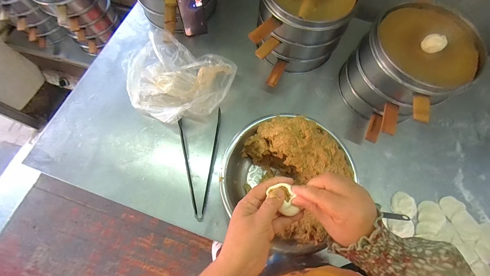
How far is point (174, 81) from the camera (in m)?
0.54
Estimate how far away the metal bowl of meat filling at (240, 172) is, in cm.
48.2
